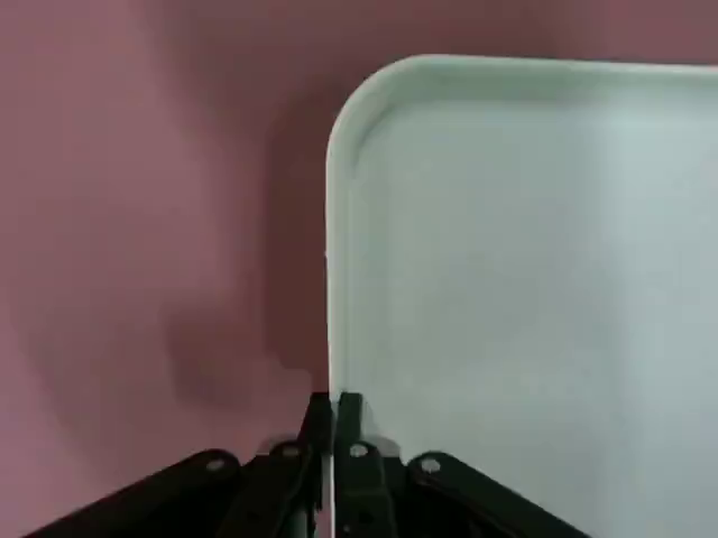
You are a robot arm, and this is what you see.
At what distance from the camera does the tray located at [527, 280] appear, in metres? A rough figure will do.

Approximately 0.17 metres.

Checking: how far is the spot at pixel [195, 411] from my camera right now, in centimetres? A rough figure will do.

Around 17 centimetres.

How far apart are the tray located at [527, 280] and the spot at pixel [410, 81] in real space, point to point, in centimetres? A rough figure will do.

I get 9 centimetres.

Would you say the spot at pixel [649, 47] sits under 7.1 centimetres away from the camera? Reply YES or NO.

NO

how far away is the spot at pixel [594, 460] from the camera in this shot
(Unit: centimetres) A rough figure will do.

18 centimetres from the camera.

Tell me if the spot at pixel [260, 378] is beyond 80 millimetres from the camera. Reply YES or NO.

YES

